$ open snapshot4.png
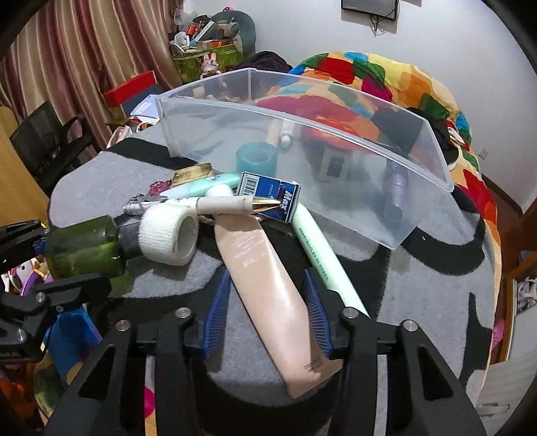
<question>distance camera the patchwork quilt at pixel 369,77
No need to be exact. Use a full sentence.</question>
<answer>By my estimate, the patchwork quilt at pixel 369,77 is 57 centimetres from the camera.</answer>
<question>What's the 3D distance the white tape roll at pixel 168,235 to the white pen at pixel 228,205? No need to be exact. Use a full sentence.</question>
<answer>Taking depth into account, the white tape roll at pixel 168,235 and the white pen at pixel 228,205 are 4 centimetres apart.</answer>
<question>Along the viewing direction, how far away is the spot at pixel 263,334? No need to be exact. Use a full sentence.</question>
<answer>By my estimate, the spot at pixel 263,334 is 10 centimetres from the camera.</answer>
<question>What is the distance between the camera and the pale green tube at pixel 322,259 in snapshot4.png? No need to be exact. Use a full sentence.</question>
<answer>The pale green tube at pixel 322,259 in snapshot4.png lies at roughly 12 centimetres from the camera.</answer>
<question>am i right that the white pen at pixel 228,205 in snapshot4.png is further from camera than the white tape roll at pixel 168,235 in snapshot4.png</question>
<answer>Yes</answer>
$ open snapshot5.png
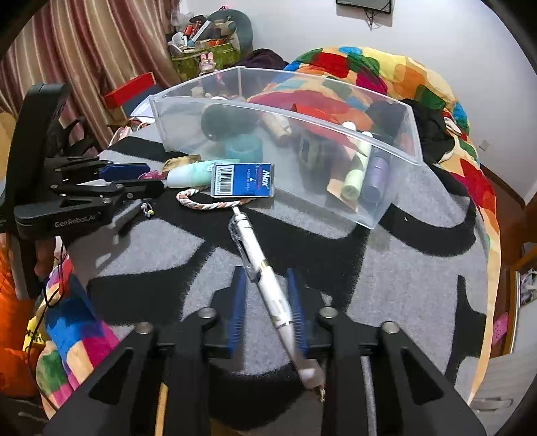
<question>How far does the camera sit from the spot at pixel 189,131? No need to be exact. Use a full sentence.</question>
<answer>The depth of the spot at pixel 189,131 is 19 centimetres.</answer>
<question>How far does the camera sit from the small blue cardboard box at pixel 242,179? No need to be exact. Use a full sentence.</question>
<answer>Relative to the camera, the small blue cardboard box at pixel 242,179 sits at a depth of 16 centimetres.</answer>
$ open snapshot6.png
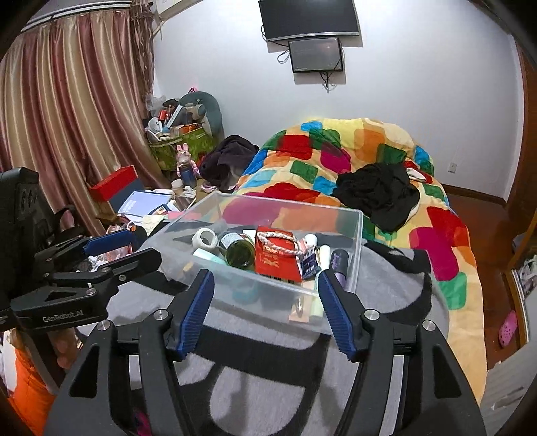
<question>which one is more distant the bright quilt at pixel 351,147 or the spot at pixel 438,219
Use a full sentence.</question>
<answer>Ranking the bright quilt at pixel 351,147 and the spot at pixel 438,219 by depth, the farther comes out as the bright quilt at pixel 351,147.</answer>
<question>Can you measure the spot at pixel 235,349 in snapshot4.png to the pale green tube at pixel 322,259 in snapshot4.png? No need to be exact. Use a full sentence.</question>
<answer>Measured point to point, the spot at pixel 235,349 in snapshot4.png and the pale green tube at pixel 322,259 in snapshot4.png are 7 centimetres apart.</answer>
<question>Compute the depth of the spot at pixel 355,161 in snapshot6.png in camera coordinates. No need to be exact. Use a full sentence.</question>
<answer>The spot at pixel 355,161 in snapshot6.png has a depth from the camera of 79 centimetres.</answer>
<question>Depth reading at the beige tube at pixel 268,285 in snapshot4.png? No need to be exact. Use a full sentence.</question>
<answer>From the lens, the beige tube at pixel 268,285 in snapshot4.png is about 11 centimetres away.</answer>
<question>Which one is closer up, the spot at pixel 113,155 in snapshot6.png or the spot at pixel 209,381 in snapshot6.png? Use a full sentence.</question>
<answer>Of the spot at pixel 113,155 in snapshot6.png and the spot at pixel 209,381 in snapshot6.png, the one in front from the camera's view is the spot at pixel 209,381 in snapshot6.png.</answer>
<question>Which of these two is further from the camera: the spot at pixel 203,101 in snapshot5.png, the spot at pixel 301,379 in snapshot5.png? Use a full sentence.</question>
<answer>From the camera's viewpoint, the farther of the spot at pixel 203,101 in snapshot5.png and the spot at pixel 301,379 in snapshot5.png is the spot at pixel 203,101 in snapshot5.png.</answer>
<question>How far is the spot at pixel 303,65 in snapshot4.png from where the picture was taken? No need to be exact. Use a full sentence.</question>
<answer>The depth of the spot at pixel 303,65 in snapshot4.png is 64 centimetres.</answer>
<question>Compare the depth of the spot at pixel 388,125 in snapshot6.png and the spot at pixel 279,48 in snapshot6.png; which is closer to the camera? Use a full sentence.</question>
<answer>Between the spot at pixel 388,125 in snapshot6.png and the spot at pixel 279,48 in snapshot6.png, the one closer to the camera is the spot at pixel 388,125 in snapshot6.png.</answer>
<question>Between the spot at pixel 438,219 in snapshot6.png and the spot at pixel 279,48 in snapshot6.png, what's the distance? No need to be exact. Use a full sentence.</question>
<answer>Going straight from the spot at pixel 438,219 in snapshot6.png to the spot at pixel 279,48 in snapshot6.png covers 165 centimetres.</answer>
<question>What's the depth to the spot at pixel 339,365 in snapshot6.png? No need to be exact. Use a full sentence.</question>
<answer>The camera sees the spot at pixel 339,365 in snapshot6.png at a depth of 16 centimetres.</answer>
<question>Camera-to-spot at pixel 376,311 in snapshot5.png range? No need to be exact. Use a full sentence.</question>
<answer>Measured from the camera, the spot at pixel 376,311 in snapshot5.png is 11 centimetres away.</answer>
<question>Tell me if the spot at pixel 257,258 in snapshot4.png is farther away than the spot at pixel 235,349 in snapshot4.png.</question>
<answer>Yes</answer>
